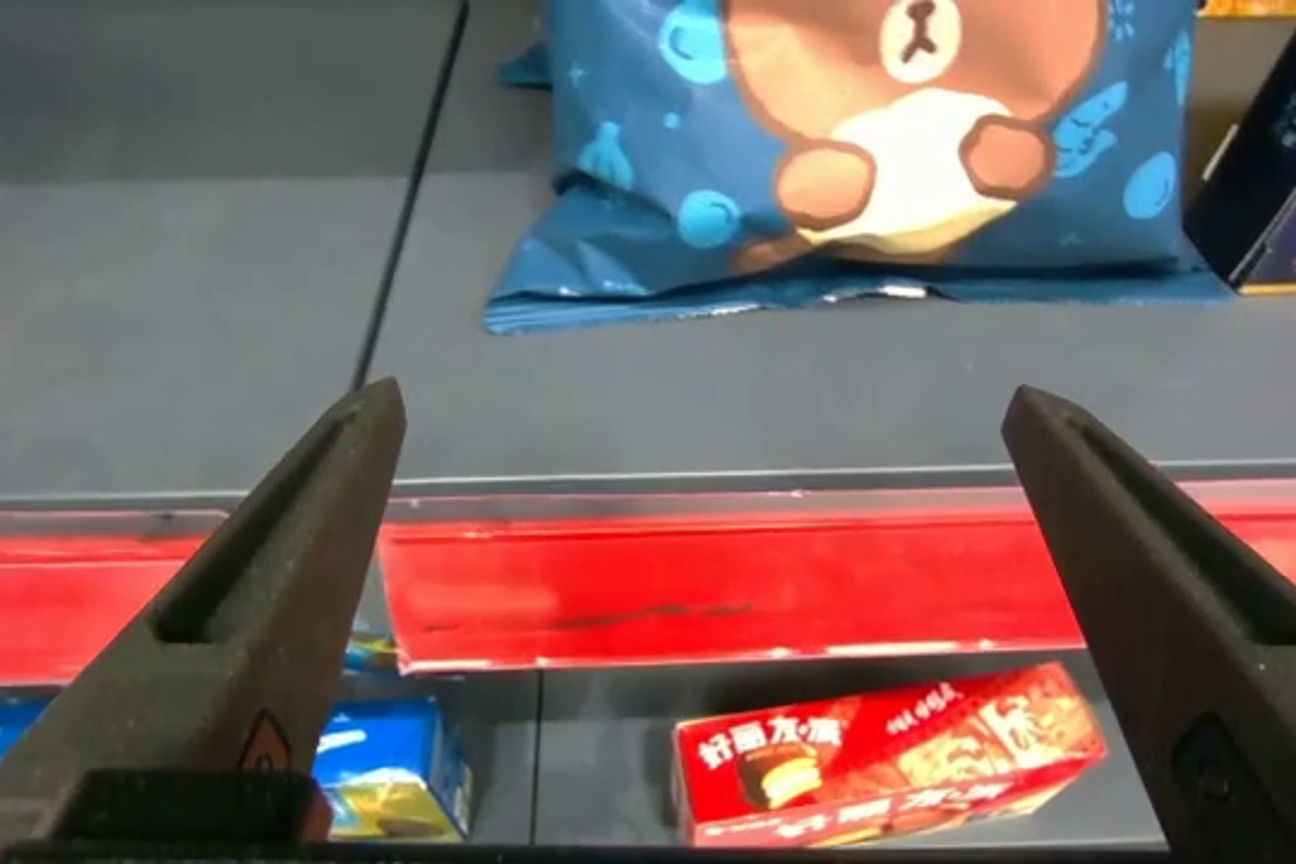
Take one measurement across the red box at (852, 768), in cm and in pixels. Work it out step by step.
Real size ≈ 24.9 cm
Edge pixels: (677, 797), (1099, 729)
Size in the image = √((1099 − 677)² + (797 − 729)²) = 427 px
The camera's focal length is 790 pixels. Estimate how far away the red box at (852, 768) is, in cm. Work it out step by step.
Depth = focal length × real size ÷ size in the image = 790 × 24.9 ÷ 427 = 46.1 cm
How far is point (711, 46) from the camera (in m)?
0.181
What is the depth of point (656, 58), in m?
0.184
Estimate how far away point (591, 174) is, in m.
0.206
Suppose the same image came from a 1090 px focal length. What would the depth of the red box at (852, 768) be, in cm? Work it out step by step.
Depth = focal length × real size ÷ size in the image = 1090 × 24.9 ÷ 427 = 63.6 cm
